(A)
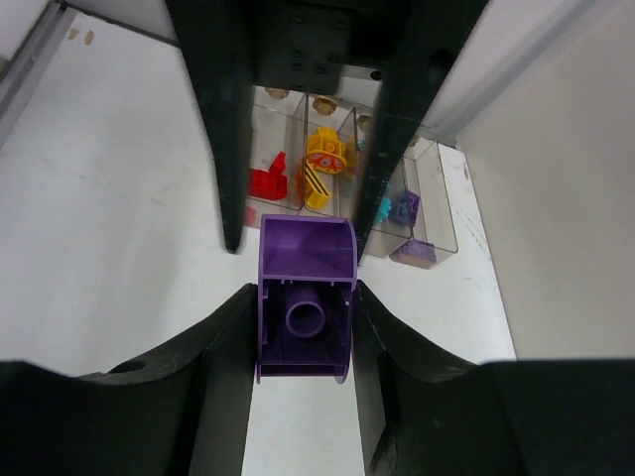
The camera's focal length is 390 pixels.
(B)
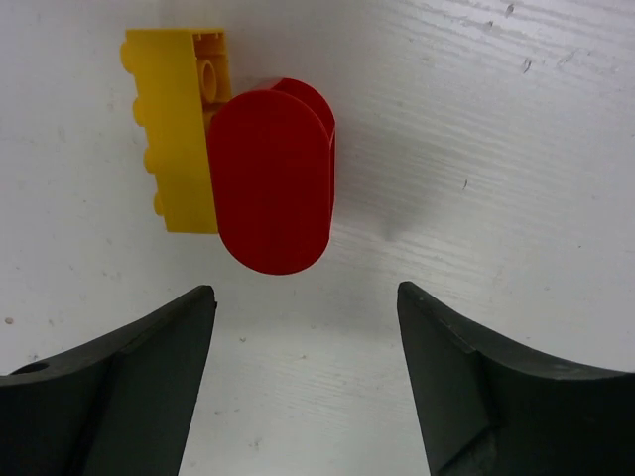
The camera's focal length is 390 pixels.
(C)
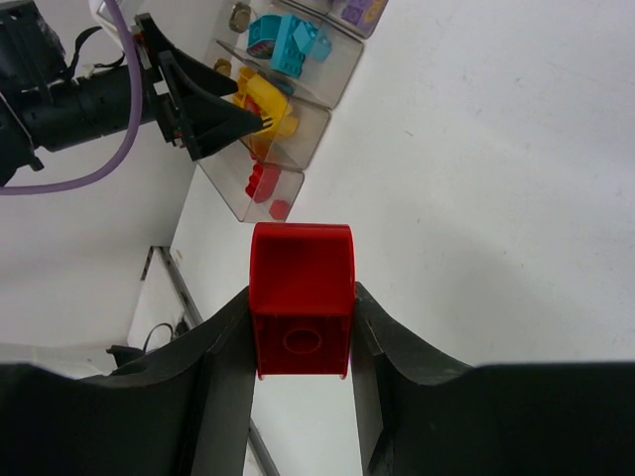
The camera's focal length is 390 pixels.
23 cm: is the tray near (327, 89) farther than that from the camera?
yes
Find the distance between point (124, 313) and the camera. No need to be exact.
90 cm, roughly.
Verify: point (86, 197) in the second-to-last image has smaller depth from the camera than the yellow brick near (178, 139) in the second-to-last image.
no
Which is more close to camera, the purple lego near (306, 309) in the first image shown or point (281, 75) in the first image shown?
The purple lego near (306, 309) in the first image shown sits closer.
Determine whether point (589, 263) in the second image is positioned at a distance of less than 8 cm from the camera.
no
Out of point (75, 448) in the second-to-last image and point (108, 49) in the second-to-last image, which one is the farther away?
I'd go with point (108, 49) in the second-to-last image.
